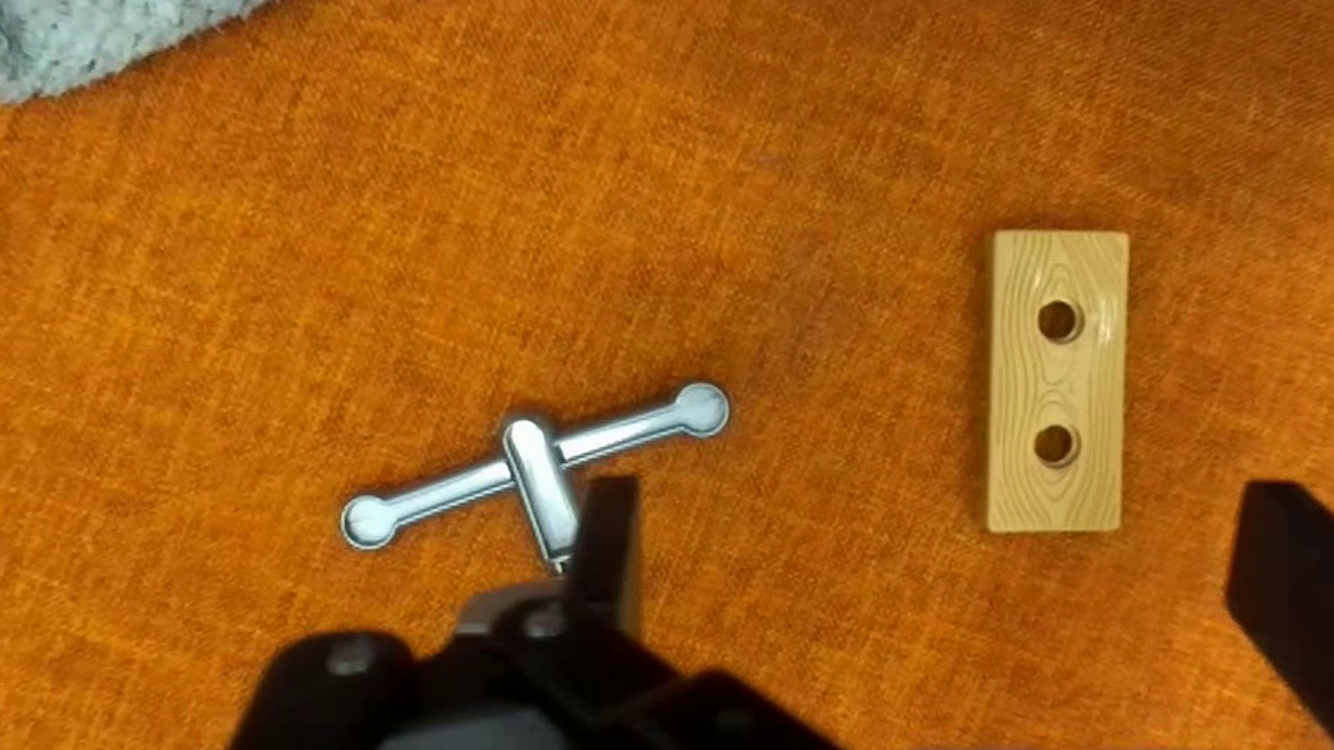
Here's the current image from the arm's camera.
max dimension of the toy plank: 3.5 in
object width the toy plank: 1.6 in
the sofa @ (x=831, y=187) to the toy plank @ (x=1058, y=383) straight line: 3.4 in
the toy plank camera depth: 12.4 in
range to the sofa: 12.6 in
